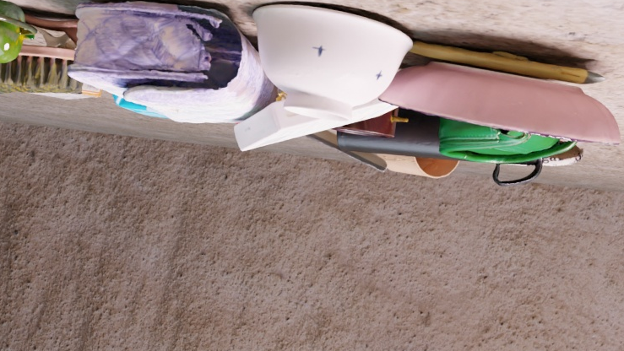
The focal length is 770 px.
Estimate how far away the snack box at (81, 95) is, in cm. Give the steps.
Opposite edges: (27, 93), (95, 88)
Physical span ≈ 10.2 cm
Span in the image = √((95 − 27)² + (93 − 88)²) = 68 px
Depth = focal length × physical span ÷ span in the image = 770 × 10.2 ÷ 68 = 115.5 cm
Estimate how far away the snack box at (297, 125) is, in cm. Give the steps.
Opposite edges: (236, 142), (393, 105)
Physical span ≈ 14.4 cm
Span in the image = √((393 − 236)² + (142 − 105)²) = 161 px
Depth = focal length × physical span ÷ span in the image = 770 × 14.4 ÷ 161 = 68.9 cm
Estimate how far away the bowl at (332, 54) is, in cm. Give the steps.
Opposite edges: (255, 23), (412, 42)
Physical span ≈ 11.4 cm
Span in the image = √((412 − 255)² + (42 − 23)²) = 158 px
Depth = focal length × physical span ÷ span in the image = 770 × 11.4 ÷ 158 = 55.6 cm
